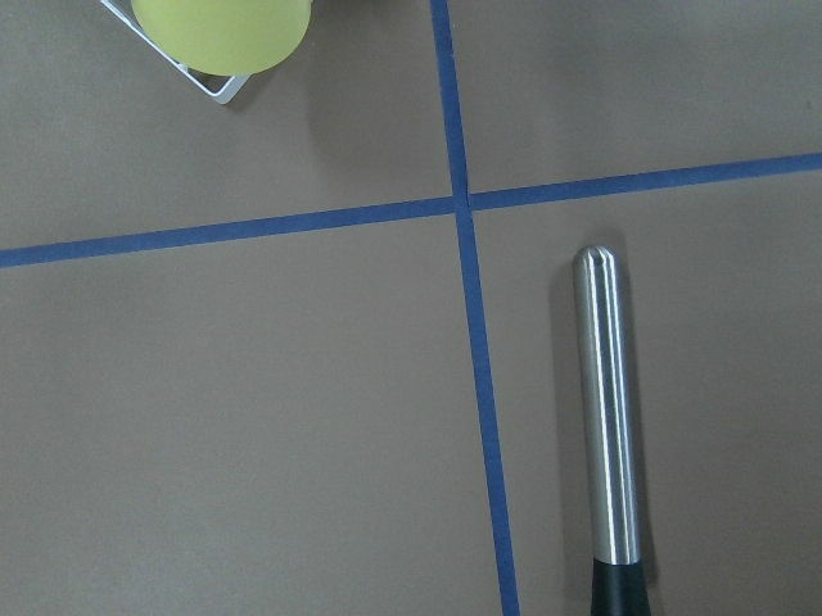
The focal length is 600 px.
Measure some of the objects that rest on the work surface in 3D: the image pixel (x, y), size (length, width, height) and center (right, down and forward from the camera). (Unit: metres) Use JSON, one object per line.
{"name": "silver metal rod", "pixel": [601, 334], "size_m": [0.174, 0.025, 0.019], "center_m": [0.108, 0.054, 0.336]}

